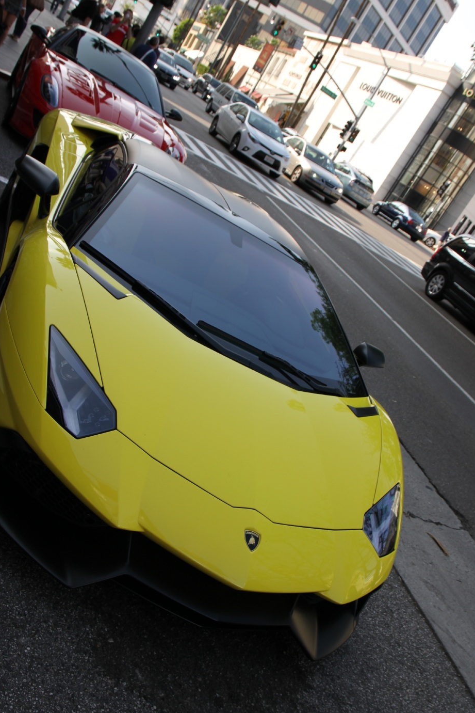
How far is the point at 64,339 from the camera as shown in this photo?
7.01 ft

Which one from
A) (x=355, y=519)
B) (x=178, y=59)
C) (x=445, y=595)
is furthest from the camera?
(x=178, y=59)

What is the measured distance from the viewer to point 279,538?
1.97 meters

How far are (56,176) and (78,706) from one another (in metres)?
2.30

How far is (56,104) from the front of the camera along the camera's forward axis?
233 inches

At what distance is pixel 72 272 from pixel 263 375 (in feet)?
3.06

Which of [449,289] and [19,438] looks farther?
[449,289]

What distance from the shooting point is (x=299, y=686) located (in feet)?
7.45

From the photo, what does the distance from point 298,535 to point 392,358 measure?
595 cm

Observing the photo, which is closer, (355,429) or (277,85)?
(355,429)

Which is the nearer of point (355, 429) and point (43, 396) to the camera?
point (43, 396)

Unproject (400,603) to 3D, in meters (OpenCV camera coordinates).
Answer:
(0.91, 1.38, 3.16)

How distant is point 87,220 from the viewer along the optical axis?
2755mm

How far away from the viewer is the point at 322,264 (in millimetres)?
10986

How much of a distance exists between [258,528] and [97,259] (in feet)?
4.55

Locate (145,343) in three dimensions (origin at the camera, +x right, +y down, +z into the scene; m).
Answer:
(-0.37, -0.05, 2.29)

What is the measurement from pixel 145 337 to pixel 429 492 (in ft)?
10.6

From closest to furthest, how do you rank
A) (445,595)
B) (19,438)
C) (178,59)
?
1. (19,438)
2. (445,595)
3. (178,59)

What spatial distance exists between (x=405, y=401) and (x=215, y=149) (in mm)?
13152

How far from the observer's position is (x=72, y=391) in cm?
200

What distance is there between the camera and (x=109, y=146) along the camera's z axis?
3.64 meters

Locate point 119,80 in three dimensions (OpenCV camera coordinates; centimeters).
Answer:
(-148, -345, 726)

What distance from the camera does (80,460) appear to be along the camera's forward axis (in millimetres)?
1851
